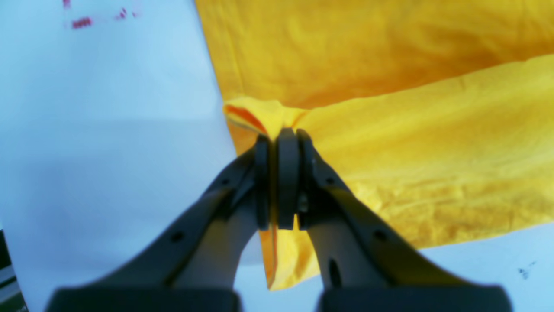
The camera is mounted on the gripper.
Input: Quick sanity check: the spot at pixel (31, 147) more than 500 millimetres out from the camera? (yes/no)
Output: no
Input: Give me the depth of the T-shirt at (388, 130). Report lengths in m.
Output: 0.168
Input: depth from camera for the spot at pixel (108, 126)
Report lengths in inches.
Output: 9.0
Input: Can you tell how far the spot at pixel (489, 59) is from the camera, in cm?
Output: 17.5
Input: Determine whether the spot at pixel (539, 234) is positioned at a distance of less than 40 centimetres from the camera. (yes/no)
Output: yes
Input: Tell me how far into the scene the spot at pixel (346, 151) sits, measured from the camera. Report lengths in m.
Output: 0.172
